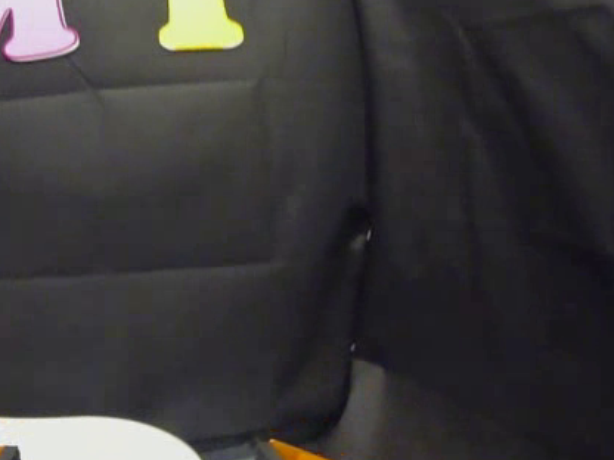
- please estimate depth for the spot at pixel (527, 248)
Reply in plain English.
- Maybe 72.1 centimeters.
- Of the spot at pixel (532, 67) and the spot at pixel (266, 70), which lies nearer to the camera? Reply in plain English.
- That's the spot at pixel (532, 67).
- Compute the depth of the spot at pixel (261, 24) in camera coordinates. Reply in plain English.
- Depth: 86.4 centimeters.
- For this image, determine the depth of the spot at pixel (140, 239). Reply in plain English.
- The camera is 82.4 centimeters from the spot at pixel (140, 239).
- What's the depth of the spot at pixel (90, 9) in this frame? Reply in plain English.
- Maybe 75.7 centimeters.
